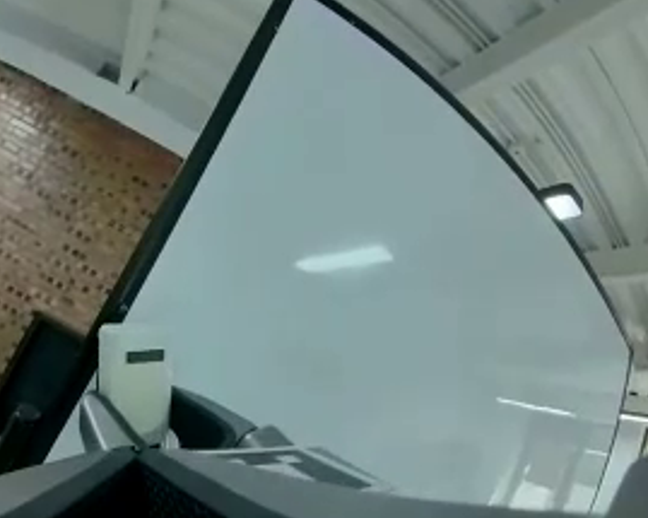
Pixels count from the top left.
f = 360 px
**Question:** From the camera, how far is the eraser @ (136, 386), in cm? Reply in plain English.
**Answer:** The distance from the camera to the eraser @ (136, 386) is 22.5 cm.

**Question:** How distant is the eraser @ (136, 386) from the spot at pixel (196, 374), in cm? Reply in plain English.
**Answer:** The distance from the spot at pixel (196, 374) to the eraser @ (136, 386) is 8.2 cm.

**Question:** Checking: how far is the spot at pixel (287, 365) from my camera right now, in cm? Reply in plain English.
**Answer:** Looking through the camera, the spot at pixel (287, 365) is about 35.6 cm away.

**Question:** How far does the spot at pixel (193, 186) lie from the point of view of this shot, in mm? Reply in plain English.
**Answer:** The spot at pixel (193, 186) is at a depth of 320 mm.

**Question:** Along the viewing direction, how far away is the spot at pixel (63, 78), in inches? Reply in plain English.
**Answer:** The camera is separated from the spot at pixel (63, 78) by 78.3 in.

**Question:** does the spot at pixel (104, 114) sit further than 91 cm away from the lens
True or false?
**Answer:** true

